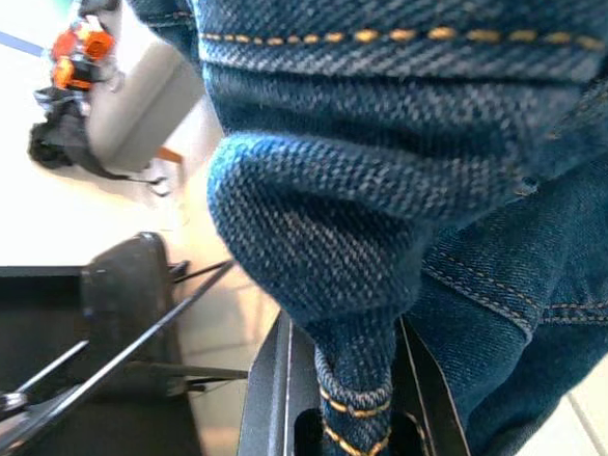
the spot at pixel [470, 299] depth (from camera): 0.113 m.
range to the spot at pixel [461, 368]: 0.103 m.
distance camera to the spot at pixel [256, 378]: 0.073 m.
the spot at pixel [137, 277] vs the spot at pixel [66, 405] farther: The spot at pixel [137, 277].
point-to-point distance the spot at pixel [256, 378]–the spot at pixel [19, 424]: 0.854 m.
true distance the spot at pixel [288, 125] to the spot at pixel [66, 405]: 0.833 m.
